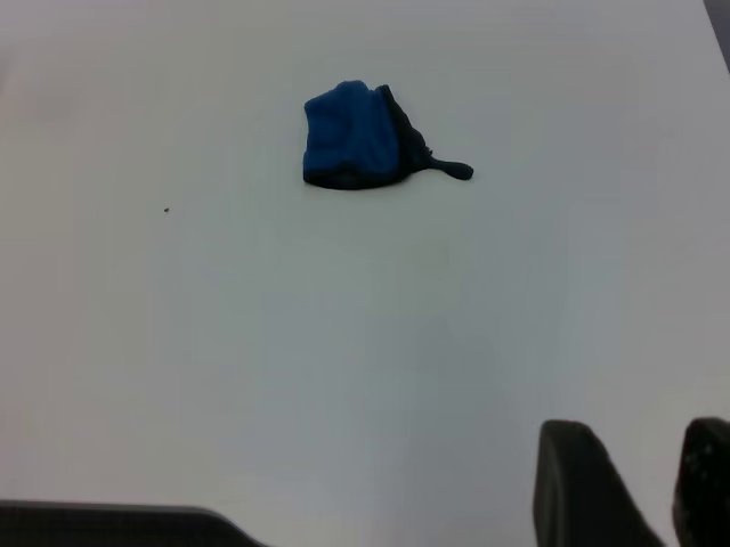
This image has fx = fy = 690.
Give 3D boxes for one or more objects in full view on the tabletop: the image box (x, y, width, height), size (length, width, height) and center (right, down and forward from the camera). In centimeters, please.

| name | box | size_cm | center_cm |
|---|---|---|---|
| blue cloth | [303, 81, 96, 99] | [9.8, 8.5, 1.8] | [-1.3, -12.9, 62.9] |

